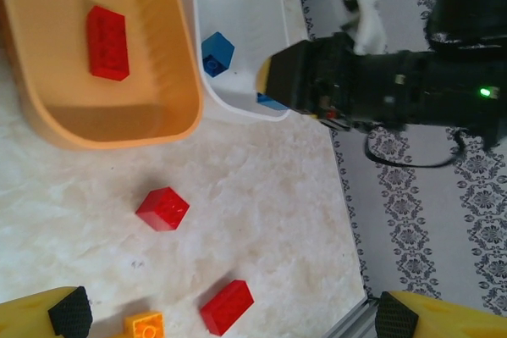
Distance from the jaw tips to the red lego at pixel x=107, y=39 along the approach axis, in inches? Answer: The red lego at pixel x=107, y=39: 11.1 inches.
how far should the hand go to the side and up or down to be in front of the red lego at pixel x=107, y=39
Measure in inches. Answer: 4.8 inches to the left and 2.3 inches up.
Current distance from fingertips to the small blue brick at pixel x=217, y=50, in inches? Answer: Roughly 14.9 inches.
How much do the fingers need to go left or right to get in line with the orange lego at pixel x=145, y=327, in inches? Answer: Roughly 3.2 inches to the left.
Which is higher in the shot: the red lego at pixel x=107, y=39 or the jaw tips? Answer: In the shot, the red lego at pixel x=107, y=39 appears higher than the jaw tips.
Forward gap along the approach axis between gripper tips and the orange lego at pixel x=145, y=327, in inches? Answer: The orange lego at pixel x=145, y=327: 5.9 inches.
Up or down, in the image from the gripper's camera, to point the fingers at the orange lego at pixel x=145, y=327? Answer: Down in the wrist-cam view.
